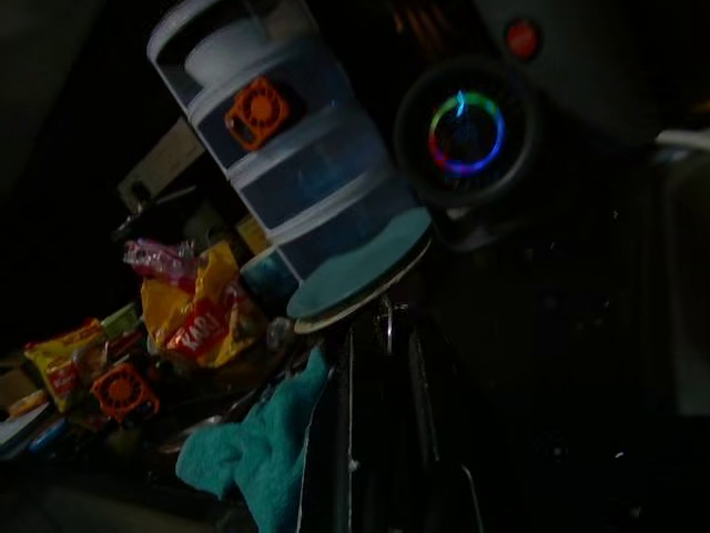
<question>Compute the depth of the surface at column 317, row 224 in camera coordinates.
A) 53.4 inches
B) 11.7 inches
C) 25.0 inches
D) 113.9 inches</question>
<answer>C</answer>
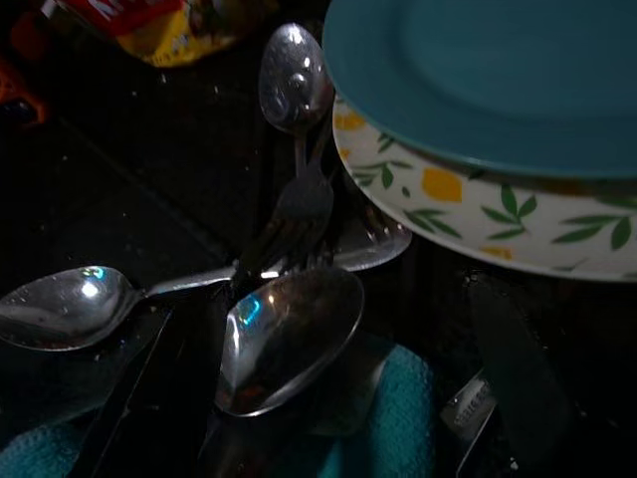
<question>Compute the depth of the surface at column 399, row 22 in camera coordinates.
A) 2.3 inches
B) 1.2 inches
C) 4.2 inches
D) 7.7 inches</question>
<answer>D</answer>
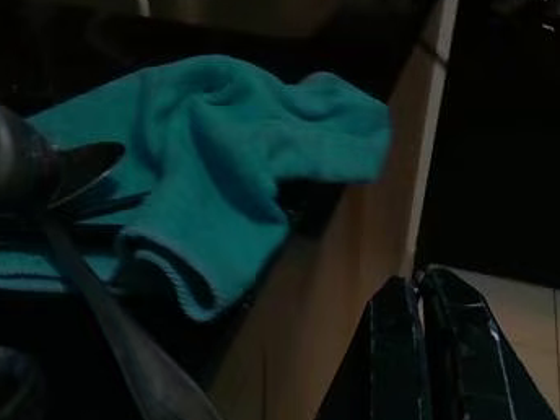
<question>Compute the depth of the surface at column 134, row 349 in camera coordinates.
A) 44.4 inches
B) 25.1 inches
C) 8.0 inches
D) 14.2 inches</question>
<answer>C</answer>
